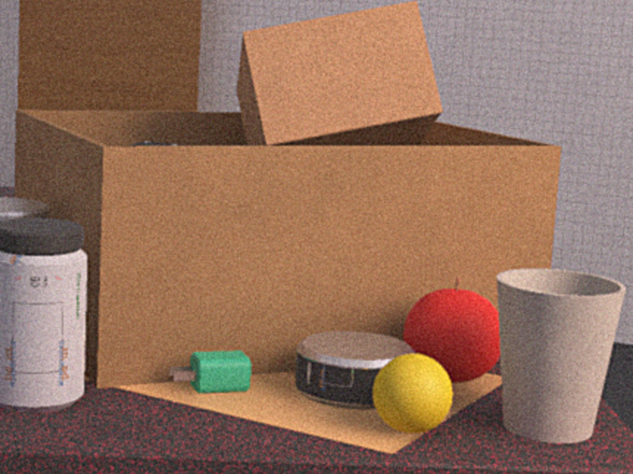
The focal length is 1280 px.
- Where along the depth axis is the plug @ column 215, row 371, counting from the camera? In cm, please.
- 88.8 centimetres.
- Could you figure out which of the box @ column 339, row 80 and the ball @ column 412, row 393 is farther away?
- The box.
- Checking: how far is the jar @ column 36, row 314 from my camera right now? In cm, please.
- 81.7 centimetres.
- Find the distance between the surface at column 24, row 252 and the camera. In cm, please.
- 81.2 centimetres.
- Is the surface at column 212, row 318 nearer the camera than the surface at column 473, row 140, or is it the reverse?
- The surface at column 212, row 318.
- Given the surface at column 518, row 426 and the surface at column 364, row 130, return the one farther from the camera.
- The surface at column 364, row 130.
